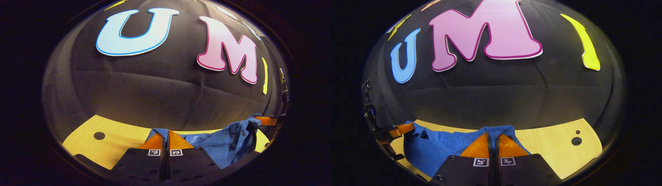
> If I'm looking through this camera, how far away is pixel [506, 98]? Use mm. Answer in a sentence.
Pixel [506, 98] has a depth from the camera of 276 mm.
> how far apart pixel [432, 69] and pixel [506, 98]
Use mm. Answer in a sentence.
The distance from pixel [432, 69] to pixel [506, 98] is 285 mm.
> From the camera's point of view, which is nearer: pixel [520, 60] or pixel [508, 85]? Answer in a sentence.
Of the two, pixel [520, 60] and pixel [508, 85], the one nearest the camera is pixel [520, 60].
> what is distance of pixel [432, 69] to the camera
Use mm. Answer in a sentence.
Relative to the camera, pixel [432, 69] sits at a depth of 252 mm.
